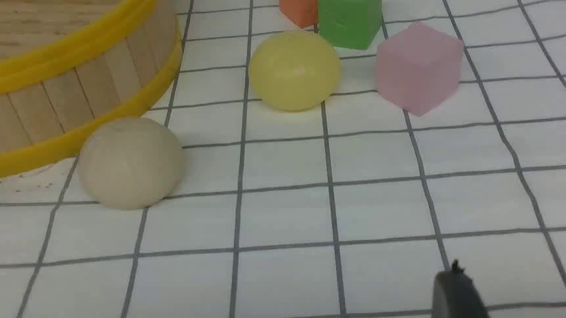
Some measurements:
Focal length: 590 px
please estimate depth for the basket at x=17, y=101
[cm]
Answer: 31.8 centimeters.
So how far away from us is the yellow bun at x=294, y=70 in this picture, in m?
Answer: 0.350 meters.
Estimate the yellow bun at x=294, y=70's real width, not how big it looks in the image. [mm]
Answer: 55 millimeters.
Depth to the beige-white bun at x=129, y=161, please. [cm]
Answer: 29.8 centimeters.
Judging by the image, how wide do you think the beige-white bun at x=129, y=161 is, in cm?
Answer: 5.5 centimeters.
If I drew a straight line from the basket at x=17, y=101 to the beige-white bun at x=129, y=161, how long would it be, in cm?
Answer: 7.5 centimeters.
